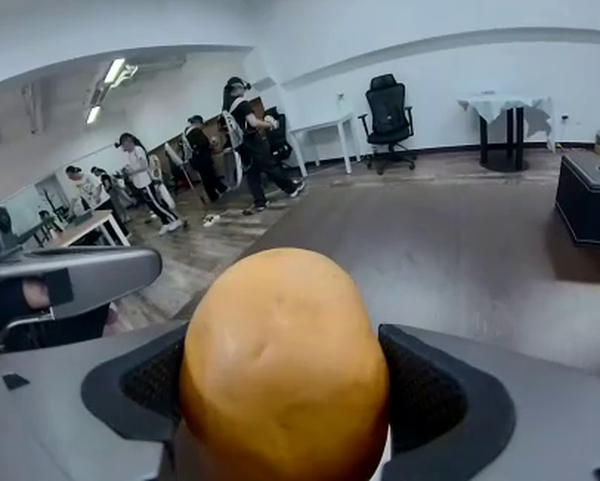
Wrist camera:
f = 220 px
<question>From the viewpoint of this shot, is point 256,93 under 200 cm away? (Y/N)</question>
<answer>N.</answer>
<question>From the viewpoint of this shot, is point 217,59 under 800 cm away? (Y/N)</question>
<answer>Y.</answer>
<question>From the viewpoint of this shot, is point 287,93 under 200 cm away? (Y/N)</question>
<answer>N.</answer>
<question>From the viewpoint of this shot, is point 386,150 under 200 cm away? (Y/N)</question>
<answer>N.</answer>
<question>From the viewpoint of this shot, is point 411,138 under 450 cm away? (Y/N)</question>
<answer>Y.</answer>
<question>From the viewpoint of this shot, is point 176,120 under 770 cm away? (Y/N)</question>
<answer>Y.</answer>
